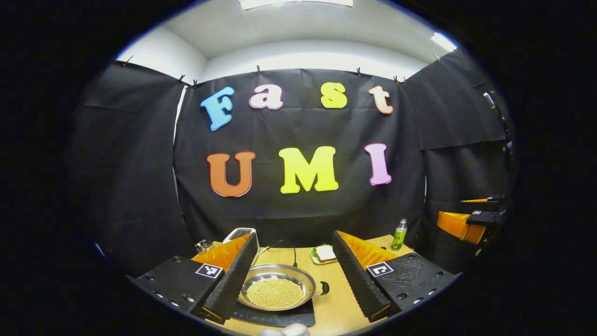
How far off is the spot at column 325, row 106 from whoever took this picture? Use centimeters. 91 cm, roughly.
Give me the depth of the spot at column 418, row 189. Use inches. The camera is 31 in from the spot at column 418, row 189.
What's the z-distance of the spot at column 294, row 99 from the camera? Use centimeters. I'd estimate 90 cm.
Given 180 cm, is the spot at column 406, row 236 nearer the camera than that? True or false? True
